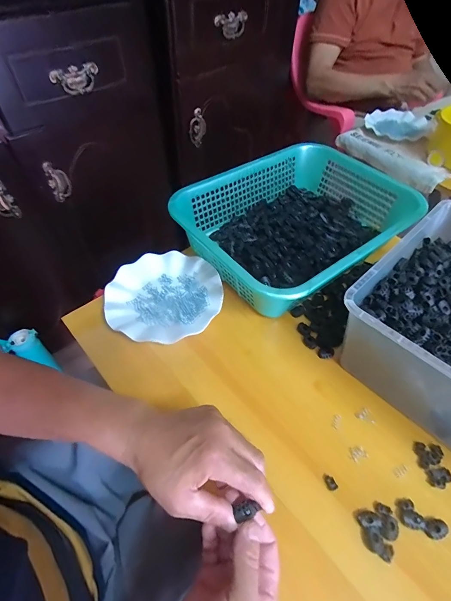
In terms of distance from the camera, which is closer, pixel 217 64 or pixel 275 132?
pixel 217 64

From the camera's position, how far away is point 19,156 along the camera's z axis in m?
0.60

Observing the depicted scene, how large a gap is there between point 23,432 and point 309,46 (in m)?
1.35

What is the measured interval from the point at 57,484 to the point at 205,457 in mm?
271

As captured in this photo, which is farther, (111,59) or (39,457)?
(111,59)

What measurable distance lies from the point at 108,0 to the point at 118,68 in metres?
0.10

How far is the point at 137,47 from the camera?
62.5 centimetres

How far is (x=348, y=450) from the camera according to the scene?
391 millimetres

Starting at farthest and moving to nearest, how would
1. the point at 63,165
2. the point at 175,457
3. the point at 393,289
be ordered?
the point at 63,165 → the point at 393,289 → the point at 175,457

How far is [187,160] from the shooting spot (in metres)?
0.84

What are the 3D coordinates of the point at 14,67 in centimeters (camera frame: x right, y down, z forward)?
(-34.9, -38.5, 53.2)

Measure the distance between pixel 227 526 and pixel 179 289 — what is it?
34.4 cm

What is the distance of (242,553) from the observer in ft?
0.89

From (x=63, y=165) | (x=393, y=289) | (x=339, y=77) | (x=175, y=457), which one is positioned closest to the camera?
(x=175, y=457)

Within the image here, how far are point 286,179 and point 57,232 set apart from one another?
0.54 meters

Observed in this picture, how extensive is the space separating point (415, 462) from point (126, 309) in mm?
438

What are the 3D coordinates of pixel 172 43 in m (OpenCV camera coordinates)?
(-0.109, -0.525, 0.655)

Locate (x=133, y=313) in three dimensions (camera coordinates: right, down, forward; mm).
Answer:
(-143, 20, 502)

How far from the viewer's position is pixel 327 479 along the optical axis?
369 millimetres

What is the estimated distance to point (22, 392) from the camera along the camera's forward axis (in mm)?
305

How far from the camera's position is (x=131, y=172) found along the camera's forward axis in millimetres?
773

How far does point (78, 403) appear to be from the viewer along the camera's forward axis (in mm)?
301

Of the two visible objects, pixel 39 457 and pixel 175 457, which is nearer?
pixel 175 457
